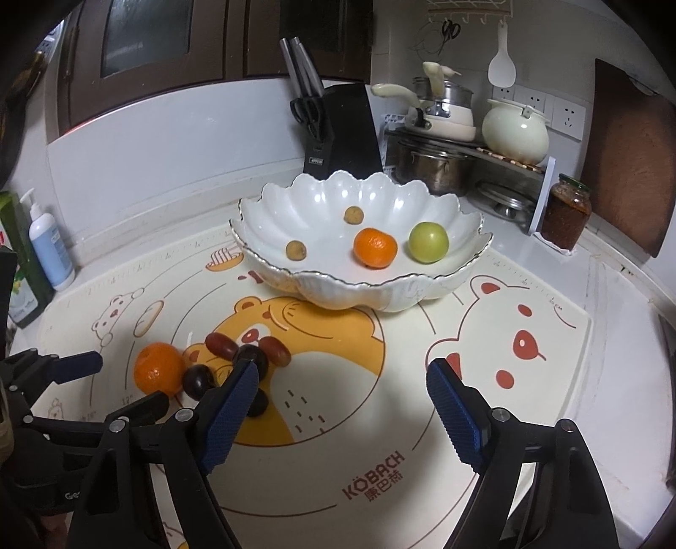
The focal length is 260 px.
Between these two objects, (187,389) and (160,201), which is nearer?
(187,389)

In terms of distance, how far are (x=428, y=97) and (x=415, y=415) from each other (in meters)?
0.595

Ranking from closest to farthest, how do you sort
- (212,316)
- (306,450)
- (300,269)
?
(306,450), (212,316), (300,269)

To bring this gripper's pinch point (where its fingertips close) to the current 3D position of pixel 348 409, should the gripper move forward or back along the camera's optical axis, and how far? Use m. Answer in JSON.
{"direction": "forward", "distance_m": 0.040}

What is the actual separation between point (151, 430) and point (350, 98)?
0.511 m

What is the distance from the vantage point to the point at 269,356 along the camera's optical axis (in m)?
0.189

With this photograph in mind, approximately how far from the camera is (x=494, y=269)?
1.024ft

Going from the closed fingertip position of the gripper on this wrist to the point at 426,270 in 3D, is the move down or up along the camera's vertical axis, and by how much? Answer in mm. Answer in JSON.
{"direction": "up", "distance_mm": 58}

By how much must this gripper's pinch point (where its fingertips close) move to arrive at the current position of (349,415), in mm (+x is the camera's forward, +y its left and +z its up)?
(36, -4, -49)

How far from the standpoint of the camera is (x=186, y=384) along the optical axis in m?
0.153

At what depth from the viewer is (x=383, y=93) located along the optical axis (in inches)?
14.16

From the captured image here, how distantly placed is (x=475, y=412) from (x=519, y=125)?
1.799 ft

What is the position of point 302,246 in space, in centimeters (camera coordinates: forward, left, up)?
(28.3, 4.3, 4.9)

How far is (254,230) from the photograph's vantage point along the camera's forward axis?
11.06 inches

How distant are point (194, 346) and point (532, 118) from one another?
653mm

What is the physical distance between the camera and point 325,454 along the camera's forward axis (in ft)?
0.468

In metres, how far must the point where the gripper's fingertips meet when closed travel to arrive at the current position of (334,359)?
0.076

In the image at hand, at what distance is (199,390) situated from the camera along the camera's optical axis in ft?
0.499

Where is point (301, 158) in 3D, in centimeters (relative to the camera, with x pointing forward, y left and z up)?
(52.0, 9.0, 29.2)

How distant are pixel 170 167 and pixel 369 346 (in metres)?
0.449

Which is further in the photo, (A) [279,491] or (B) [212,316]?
(B) [212,316]

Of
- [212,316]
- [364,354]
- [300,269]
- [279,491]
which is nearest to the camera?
[279,491]

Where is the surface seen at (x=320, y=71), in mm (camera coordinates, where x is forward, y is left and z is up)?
(466, 53, 534)

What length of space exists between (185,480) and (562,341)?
0.331 m

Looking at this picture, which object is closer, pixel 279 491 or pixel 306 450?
pixel 279 491

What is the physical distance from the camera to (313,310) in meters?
0.245

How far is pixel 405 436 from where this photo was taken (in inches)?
5.99
